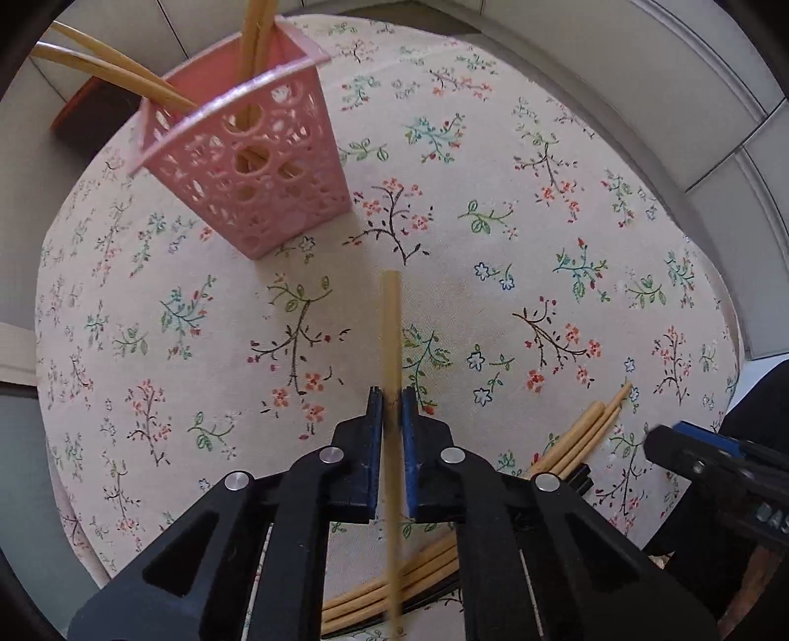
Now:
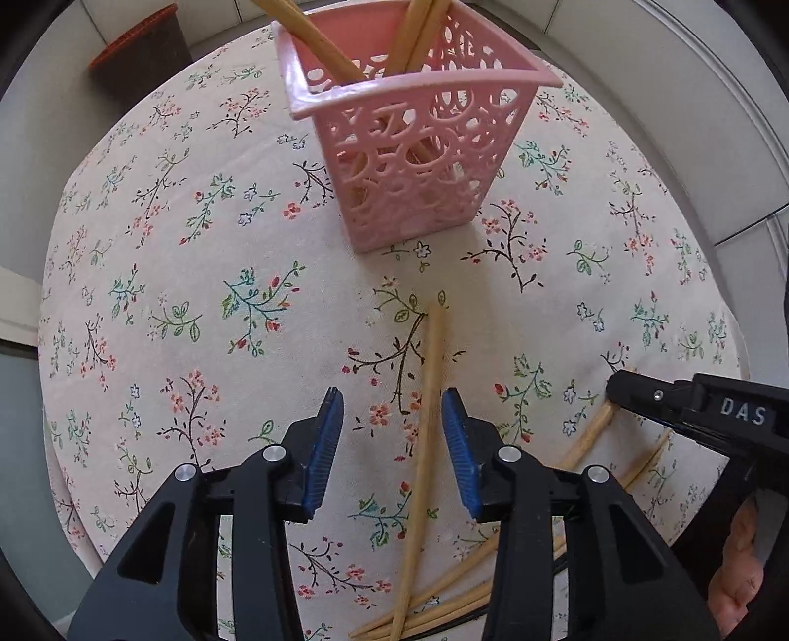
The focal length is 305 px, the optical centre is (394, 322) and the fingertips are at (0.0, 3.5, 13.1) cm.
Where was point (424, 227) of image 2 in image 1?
[304, 223]
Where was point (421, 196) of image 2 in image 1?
[278, 198]
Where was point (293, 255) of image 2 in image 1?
[207, 270]
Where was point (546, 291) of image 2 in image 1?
[433, 258]
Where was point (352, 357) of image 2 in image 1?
[254, 348]
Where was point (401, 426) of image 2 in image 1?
[300, 406]
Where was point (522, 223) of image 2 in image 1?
[405, 197]
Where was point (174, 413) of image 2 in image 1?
[136, 418]
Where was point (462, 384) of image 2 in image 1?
[351, 361]
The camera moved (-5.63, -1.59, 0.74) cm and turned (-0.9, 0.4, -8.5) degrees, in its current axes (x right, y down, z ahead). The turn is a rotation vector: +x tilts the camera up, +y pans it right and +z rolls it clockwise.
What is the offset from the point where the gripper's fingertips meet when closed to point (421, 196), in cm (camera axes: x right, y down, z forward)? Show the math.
In image 1: (278, 198)
Lens distortion: too large to triangulate
Depth: about 11.8 cm
Right of the camera: about 1.1 cm
Down from the camera: about -5.2 cm
Offset = (right, down, depth) - fingertips = (1.1, -5.2, 11.8) - (0.0, 3.5, 13.1) = (1.1, -8.7, -1.3) cm
Is that point where the fingertips would close? no
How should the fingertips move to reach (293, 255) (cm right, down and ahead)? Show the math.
In image 1: (207, 270)
Lens distortion: too large to triangulate
Depth: about 14.9 cm
Right of the camera: about -5.2 cm
Down from the camera: about -3.5 cm
Offset = (right, down, depth) - fingertips = (-5.2, -3.5, 14.9) - (0.0, 3.5, 13.1) = (-5.2, -7.0, 1.8) cm
Is that point where the fingertips would close? no
